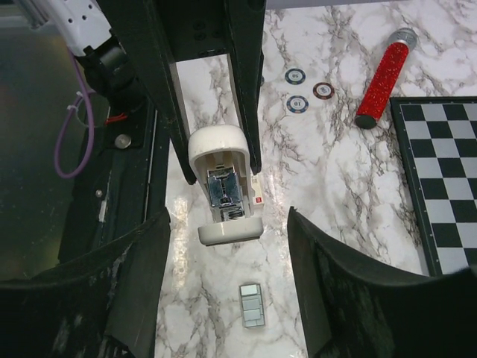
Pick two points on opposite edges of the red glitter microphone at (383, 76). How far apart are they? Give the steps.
True span ≈ 3.7 cm
Edge pixels: (376, 73), (395, 83)
Apparent span = √((395 − 376)² + (83 − 73)²) = 21 px
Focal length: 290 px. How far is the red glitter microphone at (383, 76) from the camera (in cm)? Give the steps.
Depth = focal length × true span / apparent span = 290 × 3.7 / 21 = 51.1 cm
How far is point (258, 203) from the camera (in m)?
0.45
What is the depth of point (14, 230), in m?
0.46
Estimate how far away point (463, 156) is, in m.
0.46
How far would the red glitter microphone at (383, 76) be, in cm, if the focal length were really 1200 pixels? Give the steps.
Depth = focal length × true span / apparent span = 1200 × 3.7 / 21 = 211.4 cm
